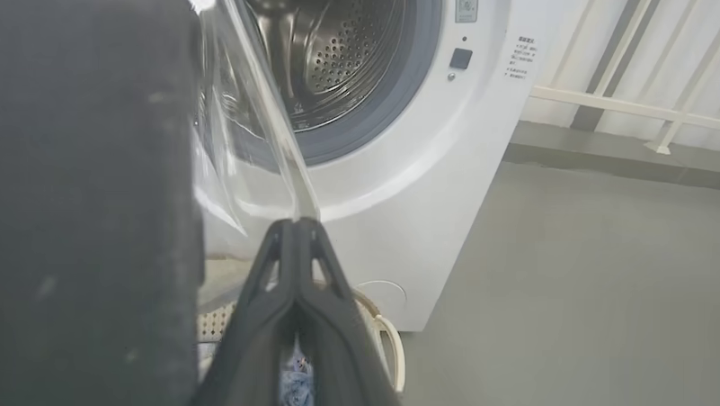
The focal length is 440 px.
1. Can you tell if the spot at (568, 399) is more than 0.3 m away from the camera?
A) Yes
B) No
A
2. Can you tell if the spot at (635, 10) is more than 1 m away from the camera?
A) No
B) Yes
B
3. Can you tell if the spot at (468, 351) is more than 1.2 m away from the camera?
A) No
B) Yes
A
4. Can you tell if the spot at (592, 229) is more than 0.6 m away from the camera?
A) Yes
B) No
A
